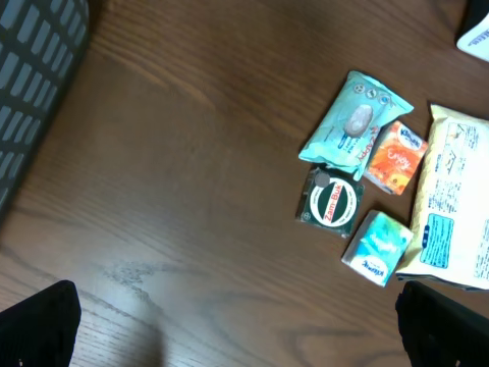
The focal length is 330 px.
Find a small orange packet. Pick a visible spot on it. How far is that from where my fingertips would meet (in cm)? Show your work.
Where the fingertips would meet: at (232, 301), depth ≈ 9.5 cm
Small orange packet: at (401, 148), depth ≈ 38.1 cm
Forward = object depth − fingertip depth = 38.1 − 9.5 = 28.6 cm
Right of the fingertips ≈ 19.3 cm
Down from the fingertips ≈ -7.5 cm
Straight-line distance = √(forward² + right² + down²) = √(28.6² + 19.3² + (-7.5)²) = 35.3 cm
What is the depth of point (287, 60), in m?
0.400
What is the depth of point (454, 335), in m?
0.069
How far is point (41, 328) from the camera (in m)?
0.081
